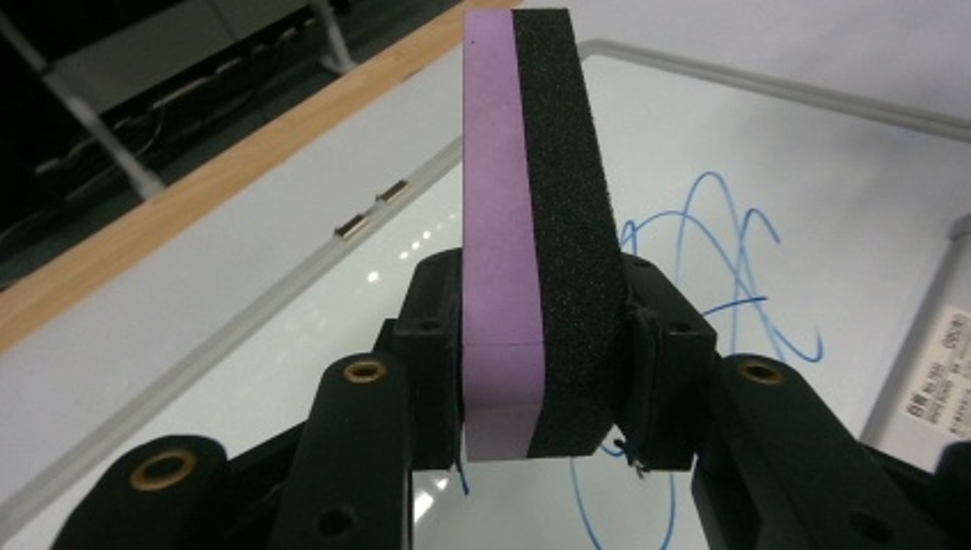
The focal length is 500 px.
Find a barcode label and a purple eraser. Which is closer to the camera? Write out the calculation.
Barcode label: at (940, 390), depth ≈ 17.0 cm
Purple eraser: at (504, 360), depth ≈ 7.4 cm
Comparison: 7.4 < 17.0
Closer: purple eraser
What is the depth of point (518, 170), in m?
0.085
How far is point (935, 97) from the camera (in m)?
0.277
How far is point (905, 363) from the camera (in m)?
0.181
